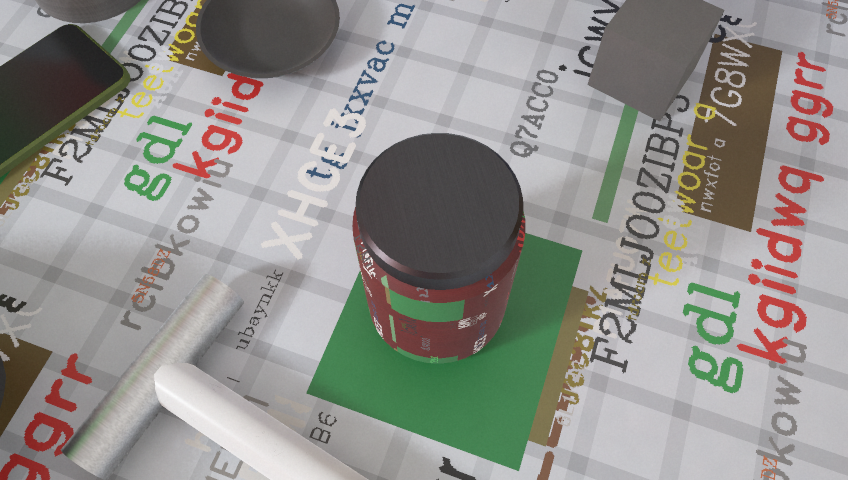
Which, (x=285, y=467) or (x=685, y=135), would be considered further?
(x=685, y=135)

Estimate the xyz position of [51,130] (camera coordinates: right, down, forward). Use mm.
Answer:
(-235, -69, 442)

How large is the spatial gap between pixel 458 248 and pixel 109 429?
19.8 centimetres

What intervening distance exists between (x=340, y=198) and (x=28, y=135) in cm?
20.2

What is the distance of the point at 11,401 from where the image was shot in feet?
1.23

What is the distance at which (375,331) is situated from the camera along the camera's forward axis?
0.39 m

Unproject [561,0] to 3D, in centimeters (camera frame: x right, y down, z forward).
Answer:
(9.8, -17.0, 49.8)

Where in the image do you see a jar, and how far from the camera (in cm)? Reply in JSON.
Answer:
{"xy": [438, 244], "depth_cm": 28.5}

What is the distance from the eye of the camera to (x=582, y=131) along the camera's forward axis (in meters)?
0.45

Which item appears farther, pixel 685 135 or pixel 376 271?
pixel 685 135

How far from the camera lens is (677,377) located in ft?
1.24

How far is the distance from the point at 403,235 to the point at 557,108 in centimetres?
21.2

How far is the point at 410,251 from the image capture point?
28.3cm

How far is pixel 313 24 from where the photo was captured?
0.48 meters

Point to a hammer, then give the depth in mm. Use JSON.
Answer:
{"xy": [195, 401], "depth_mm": 347}

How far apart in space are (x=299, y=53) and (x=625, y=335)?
0.28 metres

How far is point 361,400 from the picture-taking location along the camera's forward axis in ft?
1.22

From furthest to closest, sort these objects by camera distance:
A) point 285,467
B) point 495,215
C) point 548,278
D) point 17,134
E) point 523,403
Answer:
point 17,134 → point 548,278 → point 523,403 → point 285,467 → point 495,215

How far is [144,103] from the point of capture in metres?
0.46
